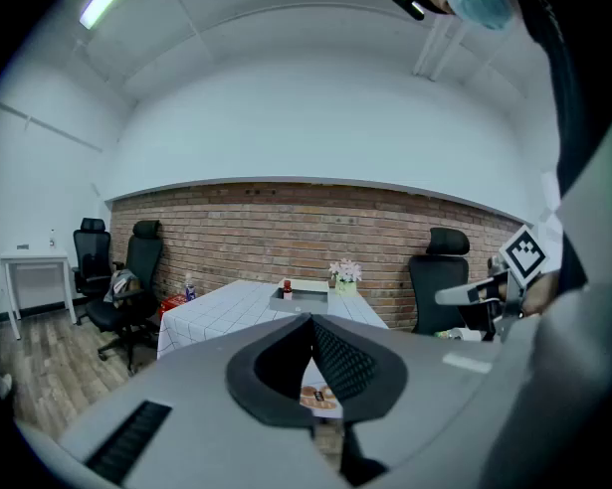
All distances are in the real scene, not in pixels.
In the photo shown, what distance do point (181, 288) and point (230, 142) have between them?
1.23 m

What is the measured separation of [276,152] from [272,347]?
1.01 m

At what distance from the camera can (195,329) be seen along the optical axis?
37.7 centimetres

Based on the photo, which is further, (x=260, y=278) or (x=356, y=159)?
(x=260, y=278)

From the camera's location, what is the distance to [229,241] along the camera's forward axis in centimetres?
100.4

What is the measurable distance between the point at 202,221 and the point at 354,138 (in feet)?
4.03

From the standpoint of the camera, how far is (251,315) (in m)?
0.52

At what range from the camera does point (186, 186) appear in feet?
3.15

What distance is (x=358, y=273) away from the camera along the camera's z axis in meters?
0.80

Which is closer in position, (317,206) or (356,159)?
(356,159)

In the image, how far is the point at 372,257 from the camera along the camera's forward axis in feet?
3.09

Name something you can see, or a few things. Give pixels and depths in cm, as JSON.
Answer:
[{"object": "bottle", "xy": [287, 287], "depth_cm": 64.9}]

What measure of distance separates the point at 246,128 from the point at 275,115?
0.22m

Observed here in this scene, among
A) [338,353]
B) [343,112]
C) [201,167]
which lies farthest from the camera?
[201,167]

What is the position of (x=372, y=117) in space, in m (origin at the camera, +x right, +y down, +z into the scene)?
(0.447, -0.846, 0.770)

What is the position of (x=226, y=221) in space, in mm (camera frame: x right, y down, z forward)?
(-577, -168, 1006)

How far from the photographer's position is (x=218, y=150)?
87.8cm

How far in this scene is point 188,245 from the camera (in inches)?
40.54
